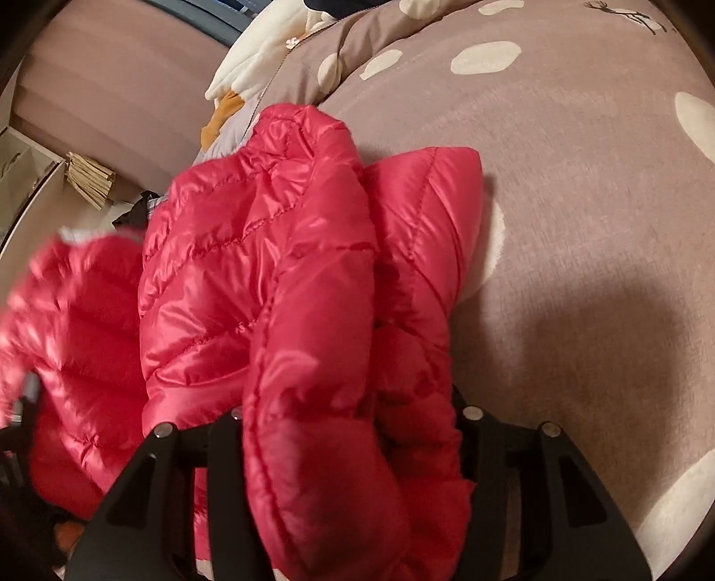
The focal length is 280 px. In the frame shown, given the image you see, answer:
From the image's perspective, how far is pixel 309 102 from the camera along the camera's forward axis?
0.347 metres

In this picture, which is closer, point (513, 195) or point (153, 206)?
point (513, 195)

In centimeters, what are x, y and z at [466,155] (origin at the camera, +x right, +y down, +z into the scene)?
(4.9, -6.3, 10.7)

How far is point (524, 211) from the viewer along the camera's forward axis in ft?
0.335

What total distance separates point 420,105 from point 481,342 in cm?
19.2

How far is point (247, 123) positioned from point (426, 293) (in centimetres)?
46.2

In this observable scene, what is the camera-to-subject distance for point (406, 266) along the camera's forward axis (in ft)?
0.313

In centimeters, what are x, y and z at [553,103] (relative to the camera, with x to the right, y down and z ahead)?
(11.3, -11.0, 9.9)

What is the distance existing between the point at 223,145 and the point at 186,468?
547 mm

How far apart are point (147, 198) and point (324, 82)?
1.412 metres

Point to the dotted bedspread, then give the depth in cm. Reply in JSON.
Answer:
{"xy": [581, 224], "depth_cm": 8.1}

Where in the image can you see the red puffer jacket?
(268, 277)

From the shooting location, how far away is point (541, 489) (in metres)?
0.045

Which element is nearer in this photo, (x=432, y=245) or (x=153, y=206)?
(x=432, y=245)

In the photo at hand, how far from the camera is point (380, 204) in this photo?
0.355 feet

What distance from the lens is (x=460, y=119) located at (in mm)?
146

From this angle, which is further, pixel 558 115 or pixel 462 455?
pixel 558 115

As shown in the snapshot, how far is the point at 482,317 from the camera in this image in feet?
0.338

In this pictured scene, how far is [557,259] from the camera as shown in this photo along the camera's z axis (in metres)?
0.086
